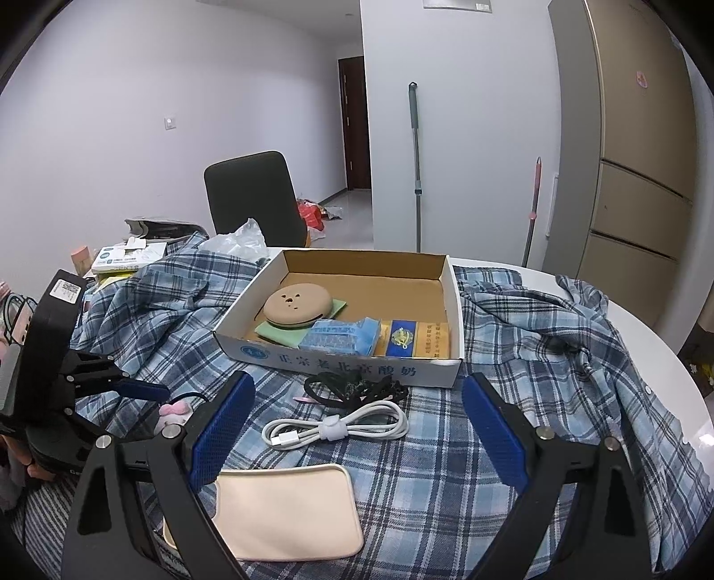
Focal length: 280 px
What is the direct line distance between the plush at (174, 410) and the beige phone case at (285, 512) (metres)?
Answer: 0.129
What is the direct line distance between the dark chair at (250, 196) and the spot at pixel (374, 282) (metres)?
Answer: 0.855
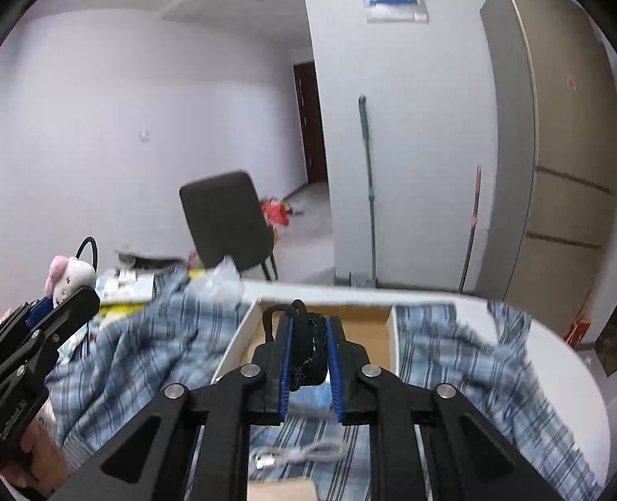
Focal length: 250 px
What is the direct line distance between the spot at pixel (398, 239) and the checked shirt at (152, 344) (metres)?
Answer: 1.330
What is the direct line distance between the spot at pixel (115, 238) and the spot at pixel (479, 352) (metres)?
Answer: 1.892
